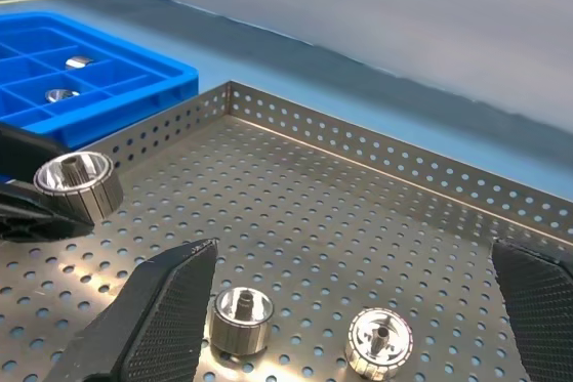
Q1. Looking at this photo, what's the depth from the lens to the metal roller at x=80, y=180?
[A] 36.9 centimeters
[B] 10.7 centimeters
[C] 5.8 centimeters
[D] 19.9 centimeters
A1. [D] 19.9 centimeters

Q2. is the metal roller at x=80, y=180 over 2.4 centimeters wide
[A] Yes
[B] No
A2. [A] Yes

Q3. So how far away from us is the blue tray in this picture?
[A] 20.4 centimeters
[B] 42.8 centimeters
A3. [B] 42.8 centimeters

